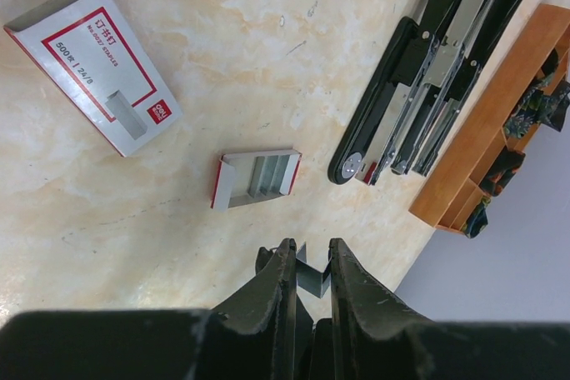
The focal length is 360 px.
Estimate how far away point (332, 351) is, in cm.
21.3
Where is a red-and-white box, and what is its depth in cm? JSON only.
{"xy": [73, 35], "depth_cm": 13.9}
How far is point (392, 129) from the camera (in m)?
0.321
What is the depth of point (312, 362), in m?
0.214
